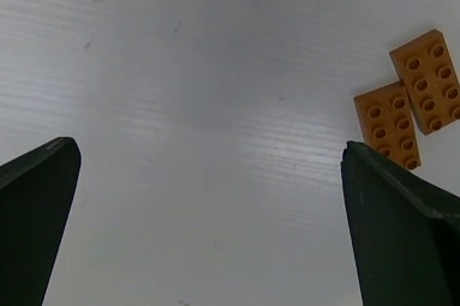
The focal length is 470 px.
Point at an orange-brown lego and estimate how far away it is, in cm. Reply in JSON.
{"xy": [423, 64], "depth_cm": 28.6}
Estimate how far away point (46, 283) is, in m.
0.126
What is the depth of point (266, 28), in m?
0.276
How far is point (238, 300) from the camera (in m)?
0.361
